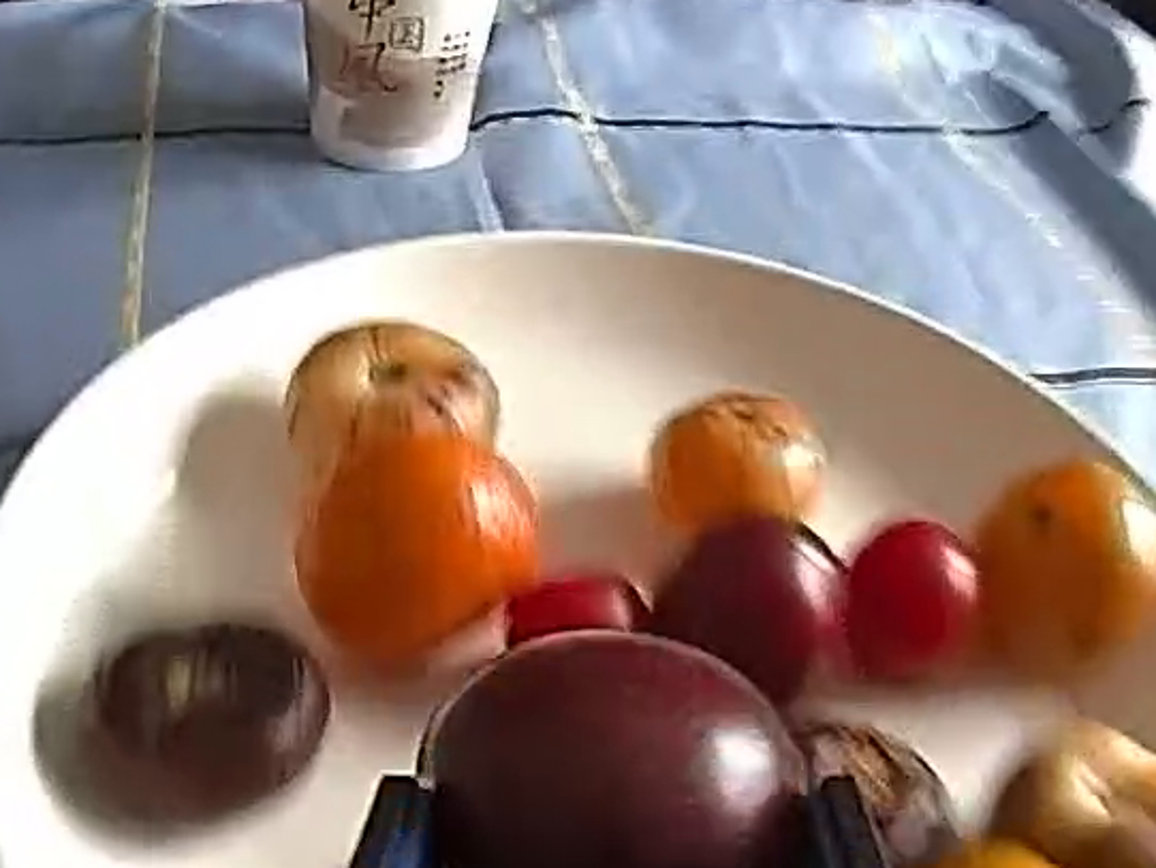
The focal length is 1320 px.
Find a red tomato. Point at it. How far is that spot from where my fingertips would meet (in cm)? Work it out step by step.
Where the fingertips would meet: pixel (611, 837), depth ≈ 13.1 cm
Red tomato: pixel (911, 584), depth ≈ 26.0 cm
Ahead = object depth − fingertip depth = 26.0 − 13.1 = 12.9 cm
Right of the fingertips ≈ 6.0 cm
Down from the fingertips ≈ -1.7 cm
Total distance = √(ahead² + right² + down²) = √(12.9² + 6.0² + (-1.7)²) = 14.3 cm
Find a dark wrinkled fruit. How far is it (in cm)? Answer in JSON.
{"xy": [199, 721], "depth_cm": 21.1}
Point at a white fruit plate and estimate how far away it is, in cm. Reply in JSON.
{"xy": [152, 507], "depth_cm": 26.4}
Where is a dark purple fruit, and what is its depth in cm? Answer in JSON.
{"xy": [614, 787], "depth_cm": 11.3}
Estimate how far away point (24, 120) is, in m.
0.418
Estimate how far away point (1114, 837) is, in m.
0.210
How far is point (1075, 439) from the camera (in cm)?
30.8
